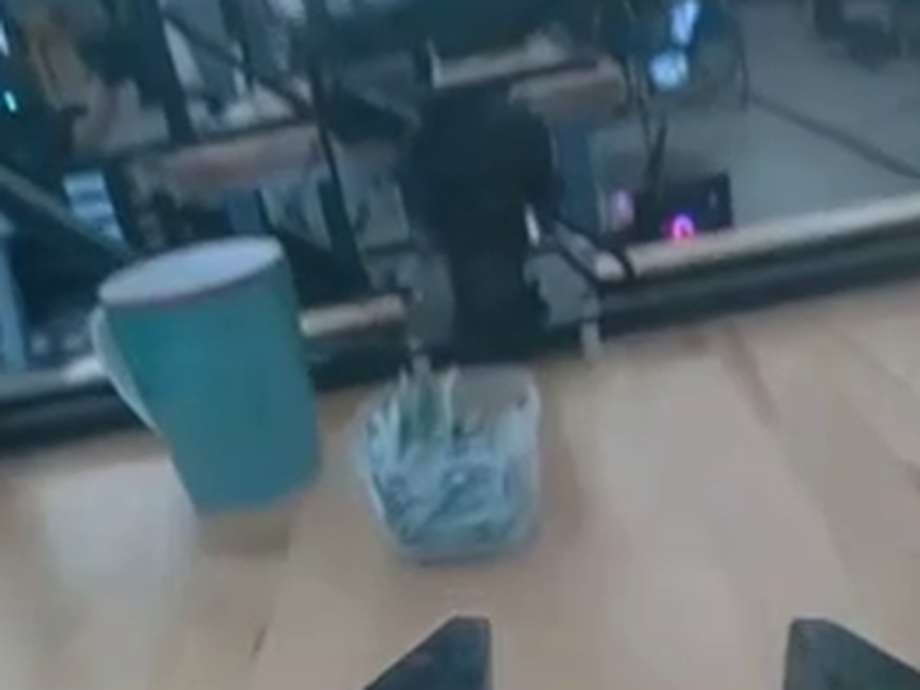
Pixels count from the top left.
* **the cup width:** 10 centimetres.
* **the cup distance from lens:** 56 centimetres.
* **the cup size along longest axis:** 14 centimetres.
